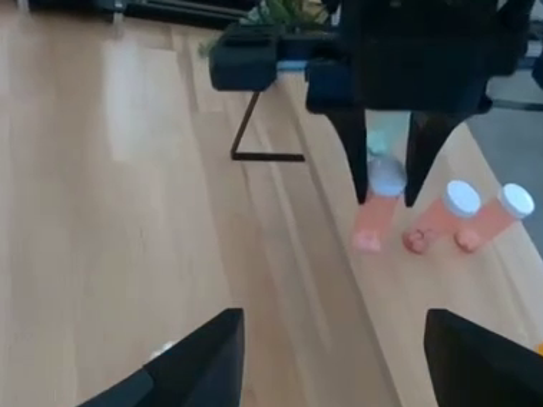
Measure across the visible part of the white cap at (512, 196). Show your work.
Real size ≈ 2.7 cm
Endpoints: (503, 187), (530, 214)
Size in the image = √((530 − 503)² + (214 − 187)²) = 38 px
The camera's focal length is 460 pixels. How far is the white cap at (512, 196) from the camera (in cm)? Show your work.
Distance from the camera = focal length × real size / size in the image = 460 × 2.7 / 38 = 32.7 cm
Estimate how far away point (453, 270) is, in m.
0.361
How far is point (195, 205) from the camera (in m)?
0.493
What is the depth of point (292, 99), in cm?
40.4
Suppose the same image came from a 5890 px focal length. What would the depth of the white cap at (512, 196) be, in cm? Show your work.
Distance from the camera = focal length × real size / size in the image = 5890 × 2.7 / 38 = 418.5 cm
